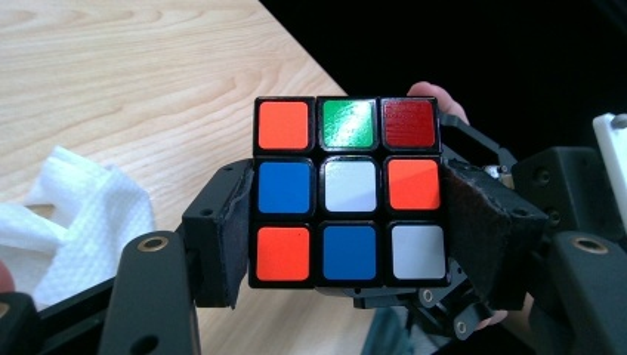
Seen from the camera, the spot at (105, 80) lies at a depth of 24.1 cm.
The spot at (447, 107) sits 17.6 cm from the camera.
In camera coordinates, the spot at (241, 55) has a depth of 37.9 cm.
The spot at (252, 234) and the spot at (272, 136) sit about 3.0 cm from each other.
